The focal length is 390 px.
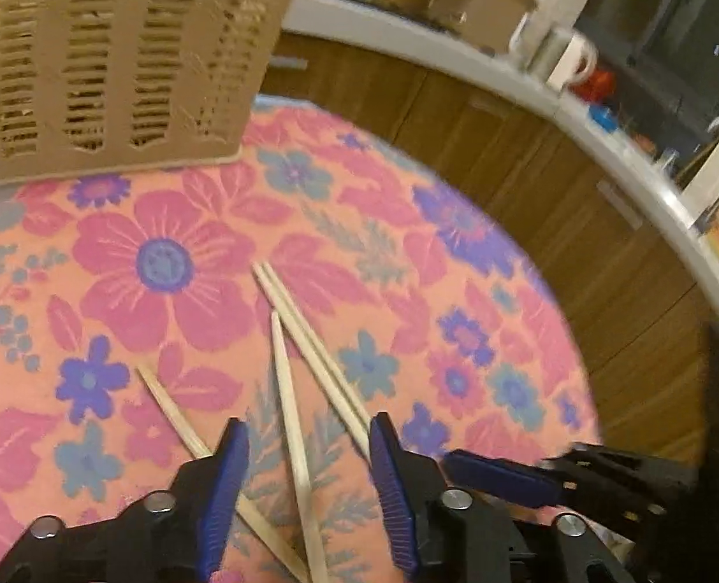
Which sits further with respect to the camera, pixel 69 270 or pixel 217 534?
pixel 69 270

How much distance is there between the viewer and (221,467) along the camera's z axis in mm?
88

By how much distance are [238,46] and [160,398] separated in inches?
7.88

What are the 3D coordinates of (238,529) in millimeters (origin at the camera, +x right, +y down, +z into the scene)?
(-44, 90, 123)

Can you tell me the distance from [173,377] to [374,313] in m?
0.117

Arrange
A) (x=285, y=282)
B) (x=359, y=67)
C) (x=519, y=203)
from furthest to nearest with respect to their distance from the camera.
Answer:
(x=519, y=203), (x=359, y=67), (x=285, y=282)

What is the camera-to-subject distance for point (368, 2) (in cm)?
56.3

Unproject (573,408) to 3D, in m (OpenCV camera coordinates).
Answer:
(0.165, 0.083, 0.256)

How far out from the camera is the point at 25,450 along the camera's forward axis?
100mm

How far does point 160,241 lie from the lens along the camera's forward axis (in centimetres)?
19.2

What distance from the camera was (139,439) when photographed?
0.127 metres

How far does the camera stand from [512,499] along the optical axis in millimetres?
156

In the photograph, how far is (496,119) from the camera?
2.509 ft

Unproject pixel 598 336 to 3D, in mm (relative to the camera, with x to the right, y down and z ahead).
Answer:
(608, 96, 854)

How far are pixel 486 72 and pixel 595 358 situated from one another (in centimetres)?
71.8

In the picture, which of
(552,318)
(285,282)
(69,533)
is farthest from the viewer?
(552,318)

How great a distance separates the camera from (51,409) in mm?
116

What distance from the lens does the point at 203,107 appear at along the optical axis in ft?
0.709

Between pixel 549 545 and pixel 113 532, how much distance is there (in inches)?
3.58

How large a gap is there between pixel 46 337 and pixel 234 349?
0.296 ft

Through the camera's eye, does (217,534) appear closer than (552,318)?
Yes

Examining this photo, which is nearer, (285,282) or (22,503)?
(22,503)

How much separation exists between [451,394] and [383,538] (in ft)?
0.302
